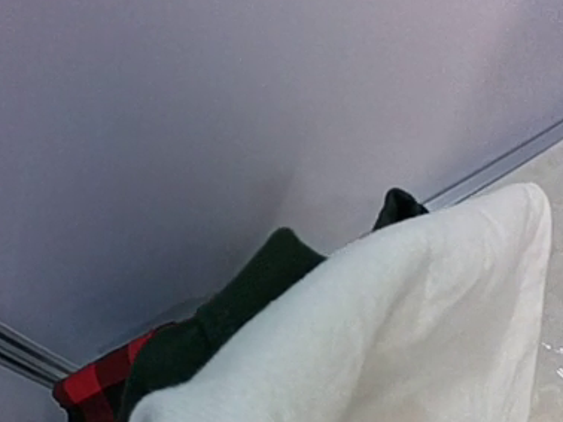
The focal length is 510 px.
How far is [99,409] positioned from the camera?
40.8cm

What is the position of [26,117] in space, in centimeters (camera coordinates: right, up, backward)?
(-19.3, 7.3, -34.7)

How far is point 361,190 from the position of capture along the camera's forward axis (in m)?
0.543

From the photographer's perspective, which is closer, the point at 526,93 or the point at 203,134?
the point at 203,134

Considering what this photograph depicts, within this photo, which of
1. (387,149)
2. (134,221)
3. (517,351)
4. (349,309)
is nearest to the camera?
(349,309)

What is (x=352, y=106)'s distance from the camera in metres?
0.457

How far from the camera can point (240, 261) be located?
0.557m

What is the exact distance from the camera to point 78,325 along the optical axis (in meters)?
0.546

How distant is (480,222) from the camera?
18.1 centimetres

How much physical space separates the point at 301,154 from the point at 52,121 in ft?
0.747

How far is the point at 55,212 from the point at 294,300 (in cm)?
36.5

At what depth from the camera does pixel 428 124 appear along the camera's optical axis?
50.6cm

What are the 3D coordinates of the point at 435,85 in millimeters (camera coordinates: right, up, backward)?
(153, 121, -472)

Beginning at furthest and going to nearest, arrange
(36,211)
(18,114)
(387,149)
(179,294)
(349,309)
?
(179,294), (387,149), (36,211), (18,114), (349,309)

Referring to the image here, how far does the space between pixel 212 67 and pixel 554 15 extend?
0.365m

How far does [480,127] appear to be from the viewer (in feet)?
1.763

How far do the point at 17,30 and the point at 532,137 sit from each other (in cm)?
56.6

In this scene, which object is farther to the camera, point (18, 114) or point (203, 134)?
point (203, 134)

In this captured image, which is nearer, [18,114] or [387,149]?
[18,114]

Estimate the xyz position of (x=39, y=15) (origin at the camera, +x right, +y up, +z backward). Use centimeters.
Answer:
(-16.1, 13.5, -30.0)

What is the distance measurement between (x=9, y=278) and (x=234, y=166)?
0.254 meters

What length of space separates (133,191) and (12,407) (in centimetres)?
29.6

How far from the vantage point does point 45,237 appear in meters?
0.436
